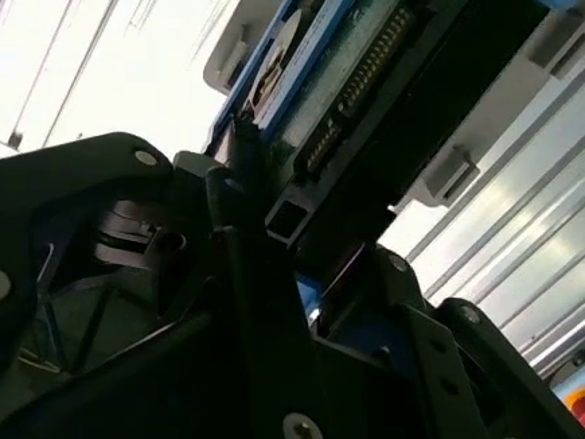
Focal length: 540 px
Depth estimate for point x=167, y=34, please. 13.8 inches.
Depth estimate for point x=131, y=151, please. 4.4 inches.
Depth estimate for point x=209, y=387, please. 2.9 inches.
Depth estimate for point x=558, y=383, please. 19.8 inches.
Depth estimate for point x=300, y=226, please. 5.0 inches.
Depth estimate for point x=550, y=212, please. 17.3 inches.
